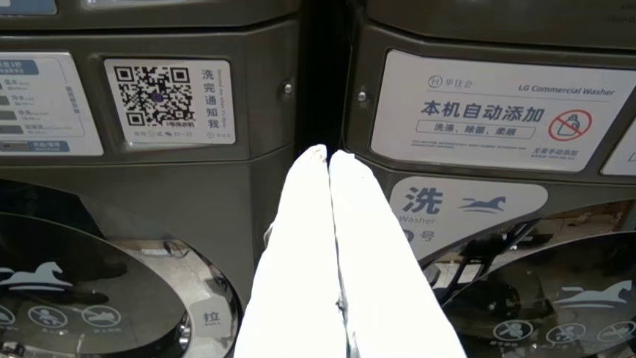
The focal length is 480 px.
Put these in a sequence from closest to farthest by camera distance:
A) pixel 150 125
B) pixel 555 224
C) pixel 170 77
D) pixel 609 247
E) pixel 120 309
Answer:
pixel 170 77
pixel 150 125
pixel 555 224
pixel 609 247
pixel 120 309

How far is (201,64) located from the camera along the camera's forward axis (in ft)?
1.248

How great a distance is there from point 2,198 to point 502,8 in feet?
1.621

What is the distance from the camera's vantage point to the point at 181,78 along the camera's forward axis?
1.270 ft

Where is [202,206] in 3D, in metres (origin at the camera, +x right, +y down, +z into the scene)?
(-0.120, 0.028, 0.497)

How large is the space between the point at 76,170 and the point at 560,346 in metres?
0.701

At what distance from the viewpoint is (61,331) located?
26.40 inches

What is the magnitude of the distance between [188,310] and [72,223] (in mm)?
203

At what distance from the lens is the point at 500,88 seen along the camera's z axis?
0.397m

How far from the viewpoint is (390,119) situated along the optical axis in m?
0.427

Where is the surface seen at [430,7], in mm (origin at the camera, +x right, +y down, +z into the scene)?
(79, -121, 352)

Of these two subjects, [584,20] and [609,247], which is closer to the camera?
[584,20]

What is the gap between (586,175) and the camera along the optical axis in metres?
0.462

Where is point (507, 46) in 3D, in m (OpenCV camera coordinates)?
(0.140, -0.098, 0.372)

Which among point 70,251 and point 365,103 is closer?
point 365,103

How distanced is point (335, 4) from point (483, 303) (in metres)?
0.438

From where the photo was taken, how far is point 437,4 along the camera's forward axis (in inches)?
13.77

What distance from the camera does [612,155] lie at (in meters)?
0.443

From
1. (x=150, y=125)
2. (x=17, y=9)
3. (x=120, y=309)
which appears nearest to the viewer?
(x=17, y=9)

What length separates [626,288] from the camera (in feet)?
2.098

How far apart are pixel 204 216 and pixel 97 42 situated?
8.36 inches

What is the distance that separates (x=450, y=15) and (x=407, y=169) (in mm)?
151

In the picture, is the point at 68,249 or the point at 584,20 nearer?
the point at 584,20
